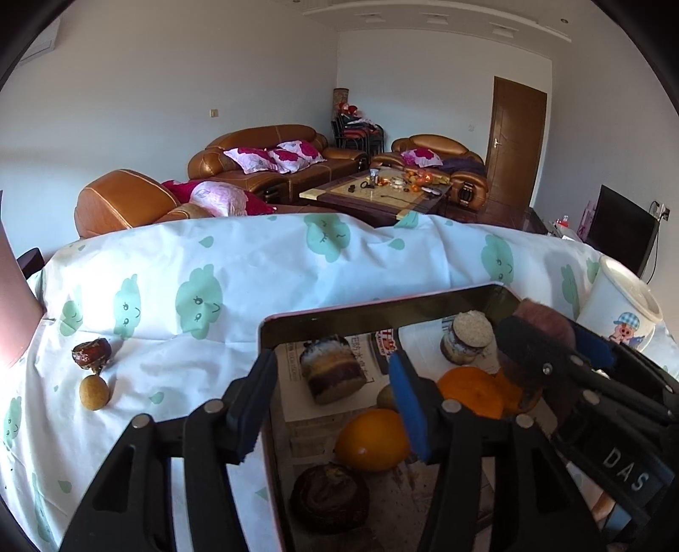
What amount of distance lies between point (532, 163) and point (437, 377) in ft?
14.617

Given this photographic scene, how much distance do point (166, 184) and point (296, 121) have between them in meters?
2.346

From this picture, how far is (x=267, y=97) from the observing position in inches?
97.40

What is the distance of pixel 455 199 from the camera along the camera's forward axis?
2.775 meters

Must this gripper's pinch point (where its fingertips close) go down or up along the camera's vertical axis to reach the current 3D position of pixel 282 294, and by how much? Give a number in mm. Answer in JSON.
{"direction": "up", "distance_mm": 31}

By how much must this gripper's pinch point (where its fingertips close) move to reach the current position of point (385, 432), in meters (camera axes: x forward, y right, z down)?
(-0.020, 0.026, 0.034)

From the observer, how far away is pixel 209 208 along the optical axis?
1.078 meters

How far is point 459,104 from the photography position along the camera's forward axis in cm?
281.6

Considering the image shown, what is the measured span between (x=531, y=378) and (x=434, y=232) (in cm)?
16.5

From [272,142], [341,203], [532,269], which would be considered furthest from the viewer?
[272,142]

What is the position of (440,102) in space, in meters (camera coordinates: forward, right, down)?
(2.932, 1.653, -2.874)

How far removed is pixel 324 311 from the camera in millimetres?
161

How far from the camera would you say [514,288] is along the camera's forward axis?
21.9 cm

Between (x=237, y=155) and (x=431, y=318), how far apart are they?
2.369 meters

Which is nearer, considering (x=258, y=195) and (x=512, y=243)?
(x=512, y=243)

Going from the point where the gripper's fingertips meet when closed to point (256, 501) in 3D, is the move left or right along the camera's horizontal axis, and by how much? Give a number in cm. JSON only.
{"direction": "left", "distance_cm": 4.1}

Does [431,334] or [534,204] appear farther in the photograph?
[534,204]

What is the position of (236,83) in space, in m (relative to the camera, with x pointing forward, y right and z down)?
(2.032, -1.047, -2.276)

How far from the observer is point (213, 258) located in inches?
8.09

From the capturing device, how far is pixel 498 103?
251.4 centimetres

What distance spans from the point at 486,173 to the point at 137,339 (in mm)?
4412

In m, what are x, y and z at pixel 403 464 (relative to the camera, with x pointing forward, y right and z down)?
(0.121, 0.041, 0.100)

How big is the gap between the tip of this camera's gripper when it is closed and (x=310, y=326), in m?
0.042

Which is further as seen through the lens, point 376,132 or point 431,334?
point 376,132

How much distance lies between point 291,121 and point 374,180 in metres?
2.158

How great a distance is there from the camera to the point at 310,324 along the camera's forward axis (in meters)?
0.167

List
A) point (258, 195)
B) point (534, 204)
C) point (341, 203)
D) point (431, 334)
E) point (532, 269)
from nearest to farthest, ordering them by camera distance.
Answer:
1. point (431, 334)
2. point (532, 269)
3. point (341, 203)
4. point (258, 195)
5. point (534, 204)
